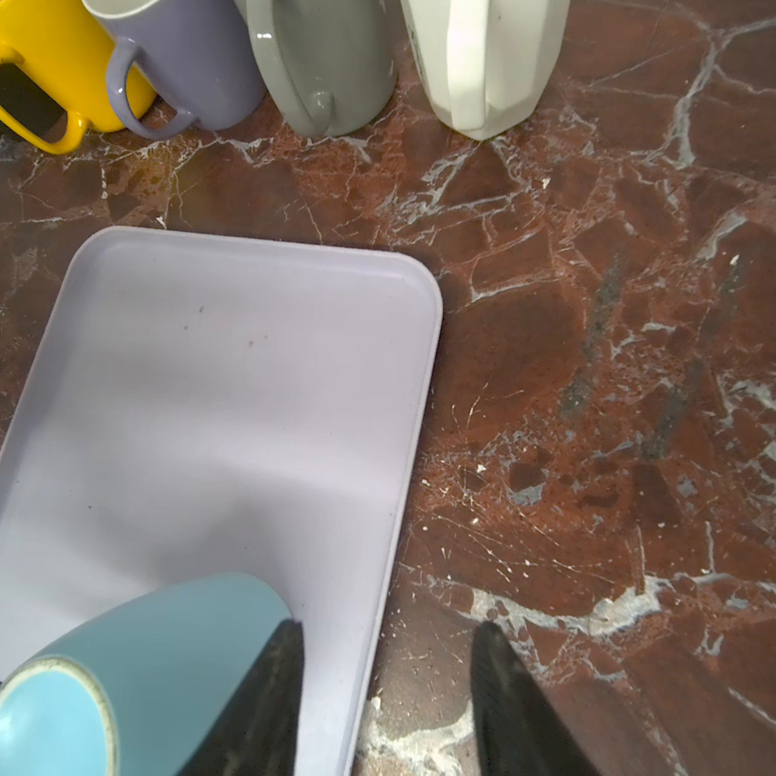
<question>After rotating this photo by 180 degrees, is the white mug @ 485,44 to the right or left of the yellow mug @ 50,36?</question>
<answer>Left</answer>
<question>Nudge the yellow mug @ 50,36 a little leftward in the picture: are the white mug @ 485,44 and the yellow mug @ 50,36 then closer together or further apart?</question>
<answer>Further apart</answer>
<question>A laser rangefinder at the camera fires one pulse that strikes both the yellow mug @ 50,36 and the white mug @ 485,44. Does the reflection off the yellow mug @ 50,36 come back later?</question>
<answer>Yes</answer>
